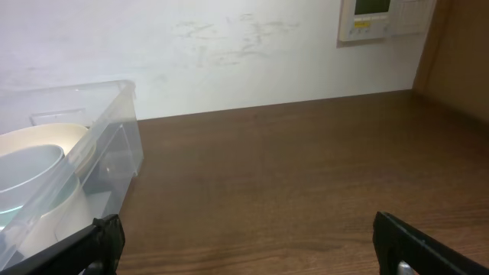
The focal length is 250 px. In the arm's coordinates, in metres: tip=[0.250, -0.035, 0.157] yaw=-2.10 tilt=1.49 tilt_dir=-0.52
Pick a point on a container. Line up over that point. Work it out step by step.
Container: pixel (80, 193)
Going straight down, the gripper lands: below the image
Gap right in the image ≈ -0.153 m
Gap up in the image ≈ 0.104 m
Image right, in the arm's axes = (cos(yaw), sin(yaw)) = (cos(-2.10), sin(-2.10)) = (-0.505, -0.863)
Image up, in the arm's axes = (-sin(yaw), cos(yaw)) = (0.863, -0.505)
Move = gap right × image right + gap up × image up = -0.153 × (-0.505, -0.863) + 0.104 × (0.863, -0.505) = (0.167, 0.080) m
Goal = tip + move = (0.250, -0.035) + (0.167, 0.080) = (0.417, 0.045) m
Distance to move = √(0.167² + 0.080²) = 0.185 m
Lined up already (within 0.02 m)? 0.185 ≥ 0.02, so no
